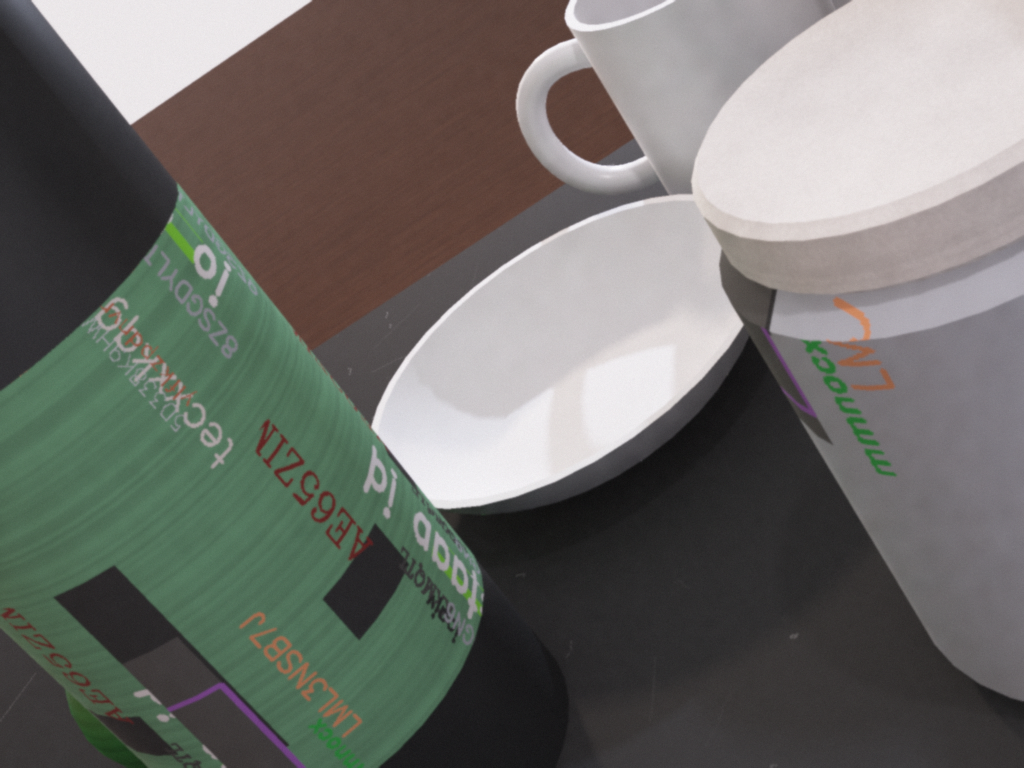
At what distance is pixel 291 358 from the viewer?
0.996 ft

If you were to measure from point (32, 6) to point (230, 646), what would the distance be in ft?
0.423

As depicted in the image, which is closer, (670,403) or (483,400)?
(670,403)

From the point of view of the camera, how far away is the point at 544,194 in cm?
260.0

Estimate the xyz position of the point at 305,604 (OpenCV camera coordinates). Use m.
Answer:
(-0.042, 0.045, 0.296)

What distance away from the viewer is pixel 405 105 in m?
3.417

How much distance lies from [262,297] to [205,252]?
0.067ft

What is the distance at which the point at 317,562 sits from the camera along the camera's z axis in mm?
297

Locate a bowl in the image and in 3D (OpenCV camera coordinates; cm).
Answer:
(566,362), at (1.8, -0.7, 47.5)

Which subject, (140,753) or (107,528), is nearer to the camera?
(107,528)

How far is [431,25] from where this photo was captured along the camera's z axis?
149.82 inches

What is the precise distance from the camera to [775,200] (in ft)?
0.771

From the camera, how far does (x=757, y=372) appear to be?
420 millimetres

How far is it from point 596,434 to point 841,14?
0.184m

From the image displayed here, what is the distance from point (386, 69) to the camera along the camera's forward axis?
3.725 meters

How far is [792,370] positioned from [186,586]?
0.123 metres

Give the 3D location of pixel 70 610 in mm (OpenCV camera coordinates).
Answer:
(-85, 44, 284)

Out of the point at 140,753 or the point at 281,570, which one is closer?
the point at 281,570
